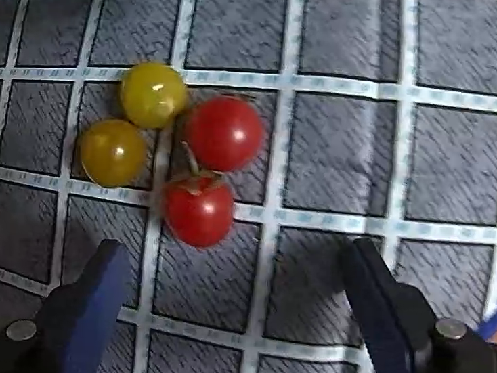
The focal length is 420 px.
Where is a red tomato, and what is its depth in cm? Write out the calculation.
Pixel: (197, 206)
Edge pixels: (198, 175), (198, 247)
Span in the image = 247 - 175 = 72 px
True span: about 2.2 cm
Distance from the camera = focal length * true span / span in the image = 420 * 2.2 / 72 = 12.8 cm
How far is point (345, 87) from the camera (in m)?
0.131
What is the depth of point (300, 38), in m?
0.136
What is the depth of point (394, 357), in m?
0.076
